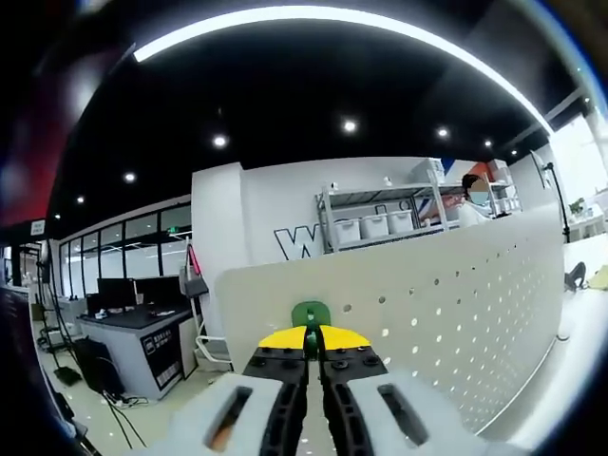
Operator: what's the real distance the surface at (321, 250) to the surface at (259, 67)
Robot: 231.9 cm
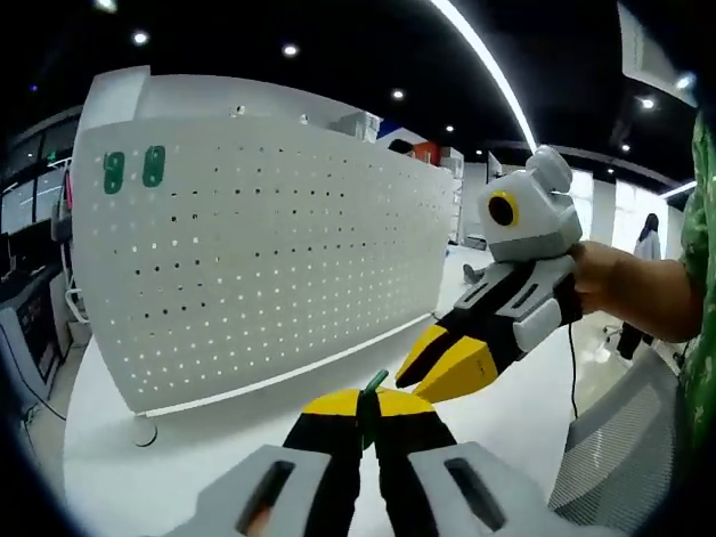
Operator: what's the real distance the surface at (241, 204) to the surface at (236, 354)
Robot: 19.7 cm
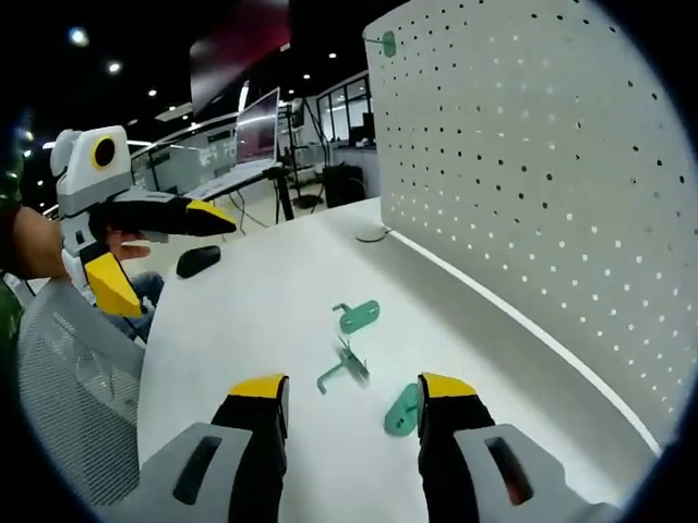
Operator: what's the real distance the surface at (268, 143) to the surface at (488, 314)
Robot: 67.7 cm
